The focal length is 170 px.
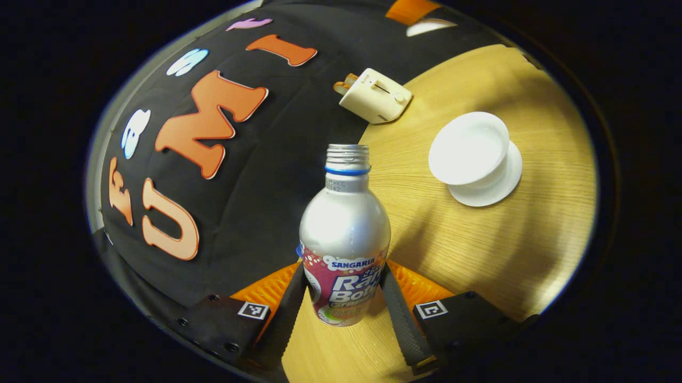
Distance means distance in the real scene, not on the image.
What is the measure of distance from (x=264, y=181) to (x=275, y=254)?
0.271 metres

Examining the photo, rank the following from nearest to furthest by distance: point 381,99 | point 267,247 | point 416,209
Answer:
point 416,209 → point 381,99 → point 267,247

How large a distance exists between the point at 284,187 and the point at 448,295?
485 millimetres

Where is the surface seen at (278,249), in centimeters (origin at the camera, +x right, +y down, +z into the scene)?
(-20.0, 20.5, 50.4)

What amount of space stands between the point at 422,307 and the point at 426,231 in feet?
0.372

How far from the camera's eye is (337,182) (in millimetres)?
91

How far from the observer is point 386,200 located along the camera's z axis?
0.843 ft

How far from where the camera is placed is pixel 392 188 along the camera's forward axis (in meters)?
0.258

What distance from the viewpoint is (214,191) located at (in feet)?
1.315

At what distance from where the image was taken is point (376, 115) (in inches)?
15.66

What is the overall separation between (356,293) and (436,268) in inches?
3.17

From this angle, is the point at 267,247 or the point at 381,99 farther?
the point at 267,247

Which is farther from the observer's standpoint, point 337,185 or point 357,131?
point 357,131

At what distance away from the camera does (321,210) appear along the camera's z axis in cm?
9.3

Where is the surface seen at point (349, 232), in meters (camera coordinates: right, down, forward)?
(0.005, 0.023, 0.086)

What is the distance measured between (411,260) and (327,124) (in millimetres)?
494

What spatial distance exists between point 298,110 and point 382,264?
1.740ft

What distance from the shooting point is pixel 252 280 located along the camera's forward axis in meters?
0.479

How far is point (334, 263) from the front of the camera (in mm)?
87

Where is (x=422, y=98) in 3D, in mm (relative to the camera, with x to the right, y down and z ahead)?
(195, -259, 310)

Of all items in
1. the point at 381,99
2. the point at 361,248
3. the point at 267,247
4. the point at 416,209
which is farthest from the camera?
the point at 267,247

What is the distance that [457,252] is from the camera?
0.113m

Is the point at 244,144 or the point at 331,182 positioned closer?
the point at 331,182
